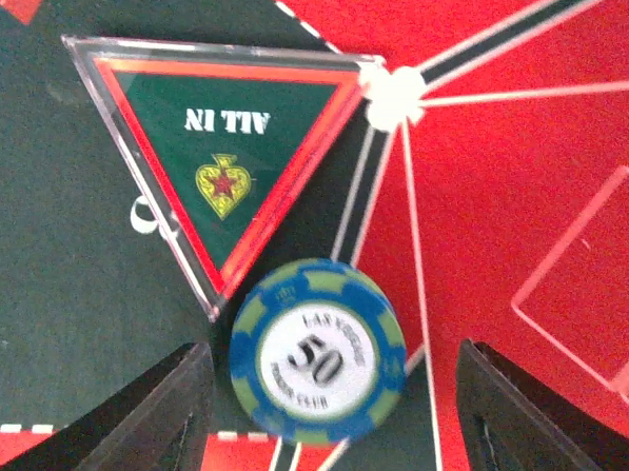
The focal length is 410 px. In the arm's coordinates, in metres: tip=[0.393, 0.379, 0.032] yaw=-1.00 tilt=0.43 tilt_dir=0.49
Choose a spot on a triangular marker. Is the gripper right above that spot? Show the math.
Triangular marker: at (222, 131)
Going straight down, the gripper lands at: (334, 366)
Offset right in the image ≈ -0.026 m
Offset up in the image ≈ 0.055 m
Image right, in the arm's axes = (cos(yaw), sin(yaw)) = (cos(-1.00), sin(-1.00)) = (0.540, -0.841)
Image up, in the arm's axes = (-sin(yaw), cos(yaw)) = (0.841, 0.540)
Move = offset right · image right + offset up · image up = -0.026 · (0.540, -0.841) + 0.055 · (0.841, 0.540) = (0.032, 0.052) m
Goal = tip + move = (0.393, 0.379) + (0.032, 0.052) = (0.425, 0.431) m
Length of the move = √(0.032² + 0.052²) = 0.061 m
Lined up (within 0.02 m)? 0.061 ≥ 0.02, so no
